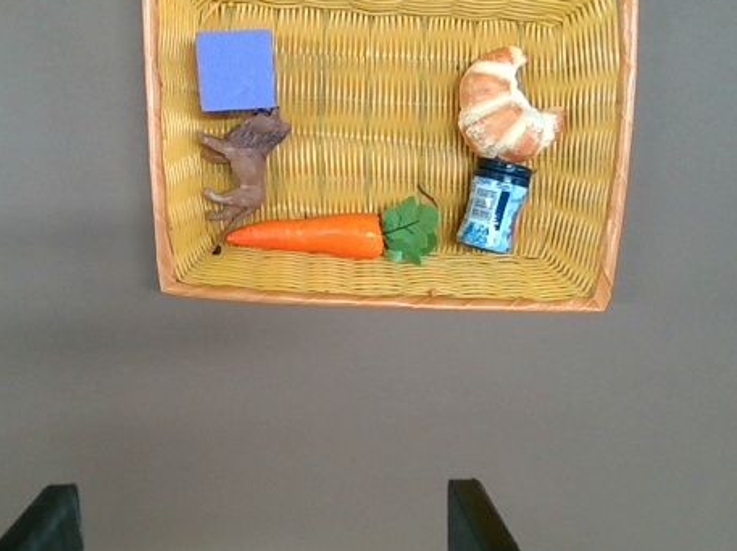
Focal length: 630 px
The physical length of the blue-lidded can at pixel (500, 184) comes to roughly 78 mm.
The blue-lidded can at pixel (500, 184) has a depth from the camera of 536 mm.
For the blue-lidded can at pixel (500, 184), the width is 42 mm.
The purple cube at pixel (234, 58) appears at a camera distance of 493 mm.
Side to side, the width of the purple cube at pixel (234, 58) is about 59 mm.
